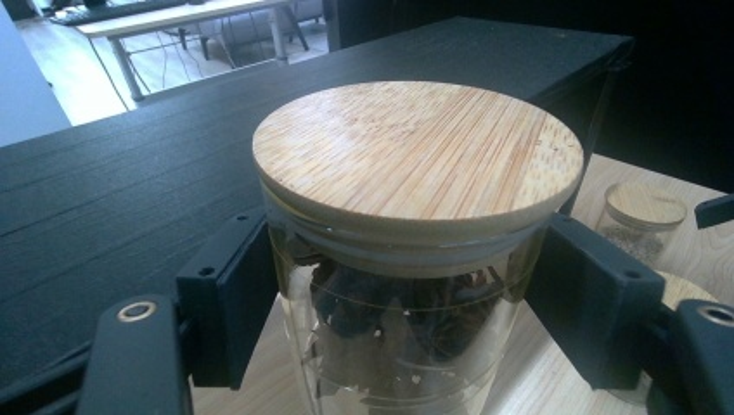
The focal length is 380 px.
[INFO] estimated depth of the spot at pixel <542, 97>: 10.1 inches
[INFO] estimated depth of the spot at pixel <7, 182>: 7.6 inches
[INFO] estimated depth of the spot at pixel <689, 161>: 27.8 inches
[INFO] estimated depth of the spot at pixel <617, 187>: 15.2 inches
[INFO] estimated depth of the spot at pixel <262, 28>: 122.5 inches
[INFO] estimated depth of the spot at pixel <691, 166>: 27.9 inches
